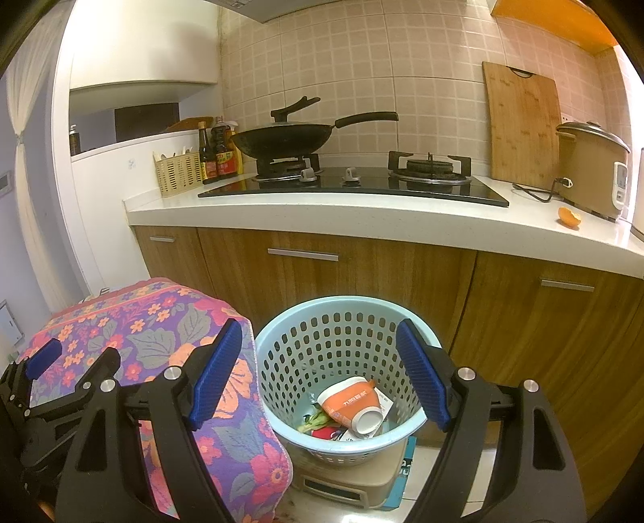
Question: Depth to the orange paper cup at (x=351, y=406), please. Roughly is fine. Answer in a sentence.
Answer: In this image, the depth of the orange paper cup at (x=351, y=406) is roughly 0.36 m.

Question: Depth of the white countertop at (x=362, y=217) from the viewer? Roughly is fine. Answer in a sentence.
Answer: From where the picture was taken, the white countertop at (x=362, y=217) is about 0.36 m away.

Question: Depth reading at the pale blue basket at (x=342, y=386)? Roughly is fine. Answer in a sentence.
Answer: The range from the camera to the pale blue basket at (x=342, y=386) is 0.41 m.

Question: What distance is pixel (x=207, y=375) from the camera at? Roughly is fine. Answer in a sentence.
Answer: Along the camera's viewing axis, pixel (x=207, y=375) is 0.07 m out.

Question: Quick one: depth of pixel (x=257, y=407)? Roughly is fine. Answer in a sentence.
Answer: From where the picture was taken, pixel (x=257, y=407) is about 0.22 m away.

